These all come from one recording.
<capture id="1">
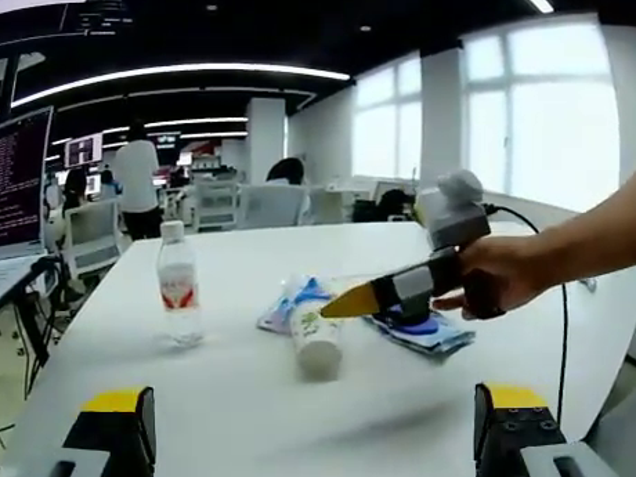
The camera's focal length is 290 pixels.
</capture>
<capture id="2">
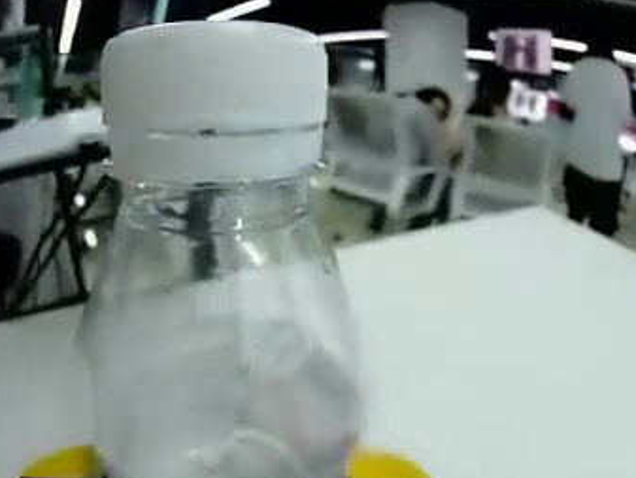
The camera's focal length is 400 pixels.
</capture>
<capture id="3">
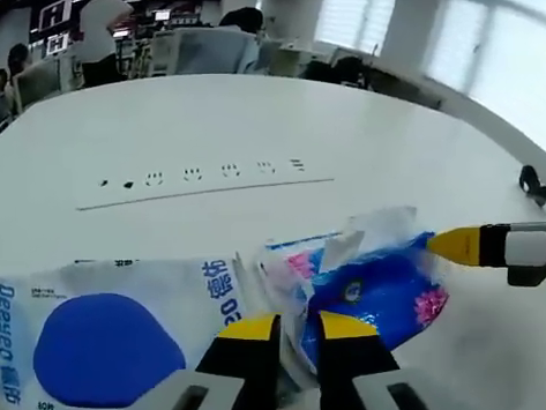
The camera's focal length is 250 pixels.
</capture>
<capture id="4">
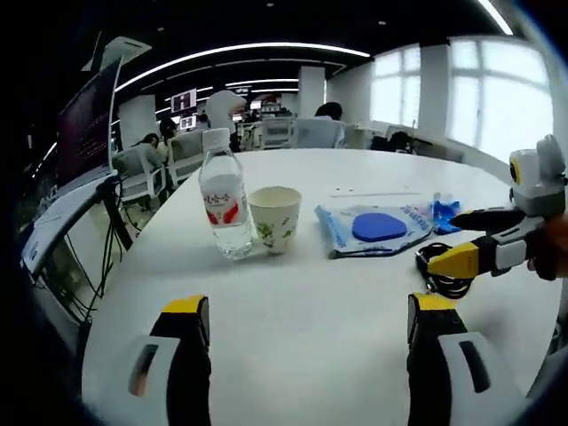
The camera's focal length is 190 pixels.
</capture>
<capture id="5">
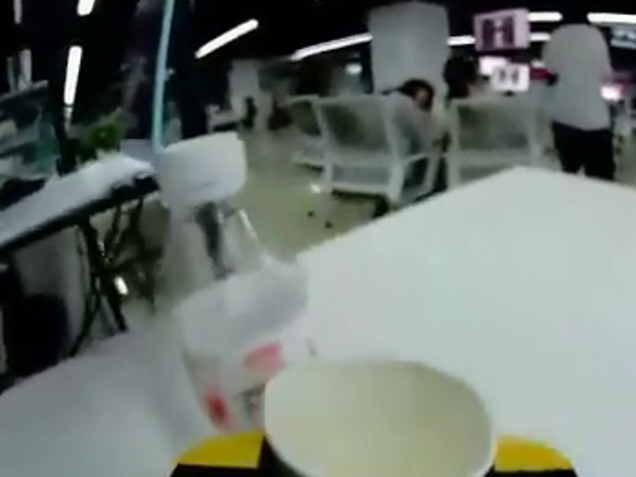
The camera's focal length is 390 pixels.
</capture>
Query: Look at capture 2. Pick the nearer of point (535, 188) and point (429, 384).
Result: point (429, 384)
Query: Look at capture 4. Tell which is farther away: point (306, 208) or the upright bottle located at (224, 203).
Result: point (306, 208)
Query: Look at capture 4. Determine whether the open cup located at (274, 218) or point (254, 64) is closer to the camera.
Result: open cup located at (274, 218)
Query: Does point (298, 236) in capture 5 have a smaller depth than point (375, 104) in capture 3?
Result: No
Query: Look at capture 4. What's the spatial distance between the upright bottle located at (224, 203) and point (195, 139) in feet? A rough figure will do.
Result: 6
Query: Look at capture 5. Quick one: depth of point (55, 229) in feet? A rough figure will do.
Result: 1
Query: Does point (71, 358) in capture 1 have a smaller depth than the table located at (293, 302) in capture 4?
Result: No
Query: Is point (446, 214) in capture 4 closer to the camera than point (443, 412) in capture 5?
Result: No
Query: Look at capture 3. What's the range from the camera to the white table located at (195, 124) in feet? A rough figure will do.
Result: 1
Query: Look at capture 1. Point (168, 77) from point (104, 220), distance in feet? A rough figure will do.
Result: 13
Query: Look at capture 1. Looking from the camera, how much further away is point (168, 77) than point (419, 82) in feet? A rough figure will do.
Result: 3
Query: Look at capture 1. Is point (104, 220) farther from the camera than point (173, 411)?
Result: Yes
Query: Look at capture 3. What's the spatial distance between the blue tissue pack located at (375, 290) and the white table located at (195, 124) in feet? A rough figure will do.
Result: 1
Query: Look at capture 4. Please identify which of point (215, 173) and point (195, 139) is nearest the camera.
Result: point (215, 173)
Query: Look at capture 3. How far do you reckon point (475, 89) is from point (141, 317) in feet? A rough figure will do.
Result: 8
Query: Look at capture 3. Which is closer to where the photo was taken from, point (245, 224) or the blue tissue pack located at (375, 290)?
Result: blue tissue pack located at (375, 290)
